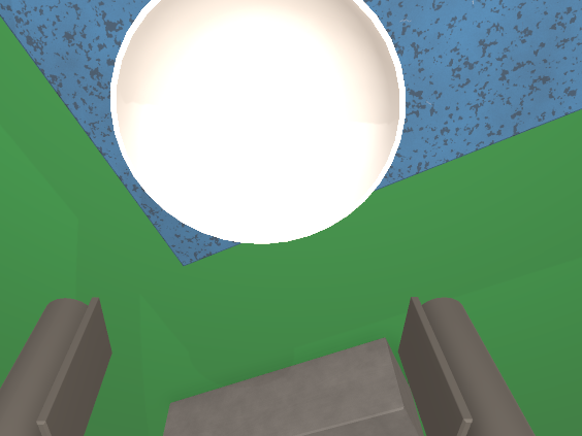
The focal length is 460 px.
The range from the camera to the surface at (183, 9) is 26 centimetres.
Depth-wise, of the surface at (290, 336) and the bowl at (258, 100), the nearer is the bowl at (258, 100).
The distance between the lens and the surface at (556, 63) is 32 centimetres.
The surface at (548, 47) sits 32 centimetres from the camera.
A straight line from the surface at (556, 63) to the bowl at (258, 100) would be 20 centimetres long.
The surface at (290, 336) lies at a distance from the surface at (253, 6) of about 114 centimetres.
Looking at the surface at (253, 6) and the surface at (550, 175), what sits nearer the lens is the surface at (253, 6).
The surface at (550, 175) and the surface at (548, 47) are 86 centimetres apart.
